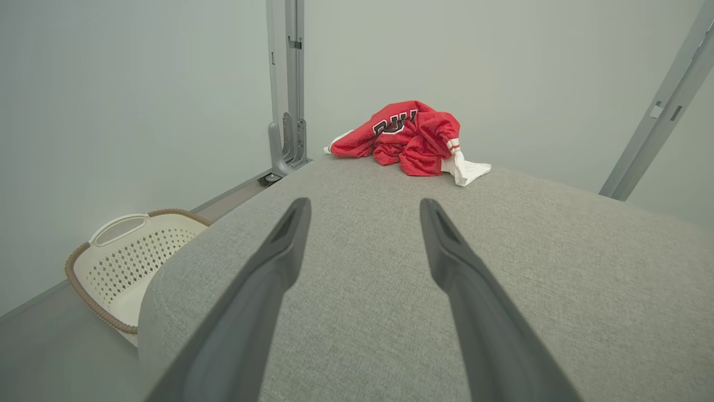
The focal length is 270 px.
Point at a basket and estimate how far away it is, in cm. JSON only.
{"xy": [139, 251], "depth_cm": 60.3}
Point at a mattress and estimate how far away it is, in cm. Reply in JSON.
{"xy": [558, 251], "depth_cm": 29.5}
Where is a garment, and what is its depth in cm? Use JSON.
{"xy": [407, 137], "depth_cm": 44.6}
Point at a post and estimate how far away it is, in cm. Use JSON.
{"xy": [294, 111], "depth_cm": 99.8}
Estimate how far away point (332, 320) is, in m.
0.225
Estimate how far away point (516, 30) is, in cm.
64.4
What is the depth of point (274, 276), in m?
0.073
